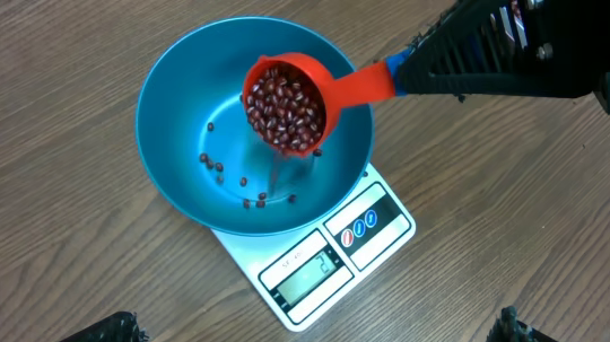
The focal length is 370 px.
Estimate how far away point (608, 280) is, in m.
0.38
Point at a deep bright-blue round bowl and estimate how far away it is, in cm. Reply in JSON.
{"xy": [191, 86], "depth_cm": 29.3}
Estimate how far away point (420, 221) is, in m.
0.36
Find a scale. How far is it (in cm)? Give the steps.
Position in the image: (307, 264)
Endpoints: (253, 284), (386, 183)
Apparent size = sqrt((386 - 253)**2 + (284 - 183)**2) = 167 px
Real size ~ 15.0 cm
Distance = focal length * real size / apparent size = 370 * 15.0 / 167 = 33.2 cm
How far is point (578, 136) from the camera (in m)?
0.41
